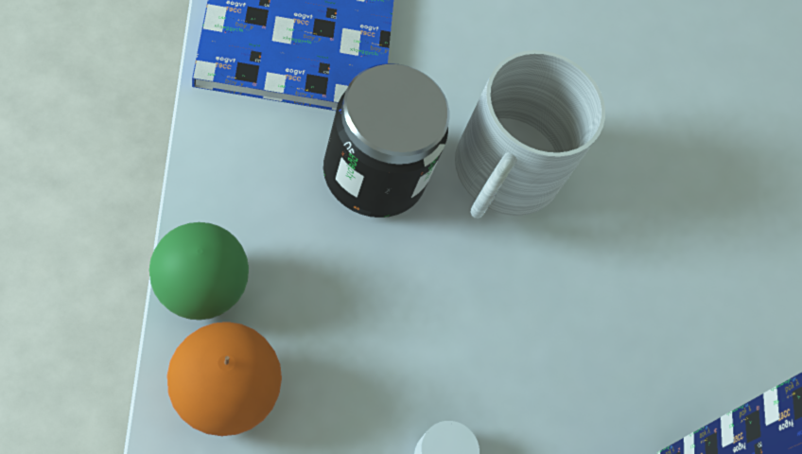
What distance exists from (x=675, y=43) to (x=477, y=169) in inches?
10.22

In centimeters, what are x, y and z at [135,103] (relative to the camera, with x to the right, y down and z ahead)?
(-41.9, -19.5, 161.4)

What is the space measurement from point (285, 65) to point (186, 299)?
8.90 inches

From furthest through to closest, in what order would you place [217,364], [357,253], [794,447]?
[357,253], [217,364], [794,447]

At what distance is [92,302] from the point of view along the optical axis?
1465 mm

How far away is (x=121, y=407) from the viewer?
1410 millimetres

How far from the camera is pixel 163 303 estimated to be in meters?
0.68

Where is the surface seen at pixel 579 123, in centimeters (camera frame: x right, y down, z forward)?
(13.6, -7.9, 78.2)

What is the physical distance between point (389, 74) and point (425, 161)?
0.218 feet

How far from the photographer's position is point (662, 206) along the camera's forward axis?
32.70 inches

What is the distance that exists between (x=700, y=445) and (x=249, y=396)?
296 mm

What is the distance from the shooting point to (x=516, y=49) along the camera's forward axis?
87.1 cm

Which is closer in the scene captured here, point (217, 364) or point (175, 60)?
point (217, 364)

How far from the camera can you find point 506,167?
2.358ft

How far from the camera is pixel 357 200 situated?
75.2 cm

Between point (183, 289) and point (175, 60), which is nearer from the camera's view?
point (183, 289)

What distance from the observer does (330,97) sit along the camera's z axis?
2.623 feet
